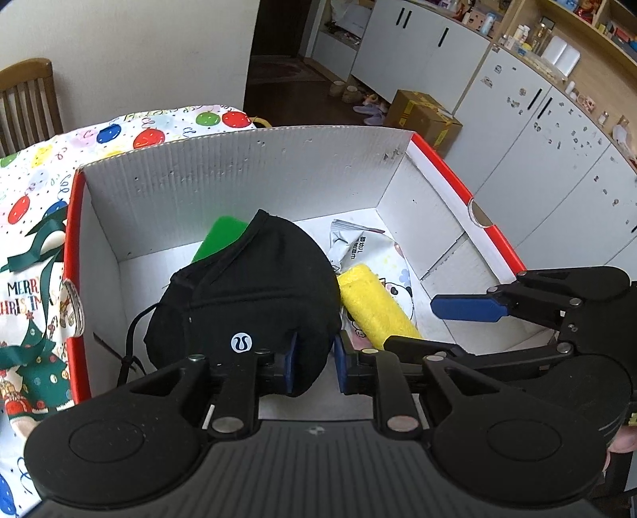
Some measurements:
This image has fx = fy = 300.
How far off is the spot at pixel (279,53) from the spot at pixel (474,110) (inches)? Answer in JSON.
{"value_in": 78.0}
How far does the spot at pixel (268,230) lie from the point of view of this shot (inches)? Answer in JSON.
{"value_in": 7.6}
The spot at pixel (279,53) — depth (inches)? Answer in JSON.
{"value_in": 92.3}
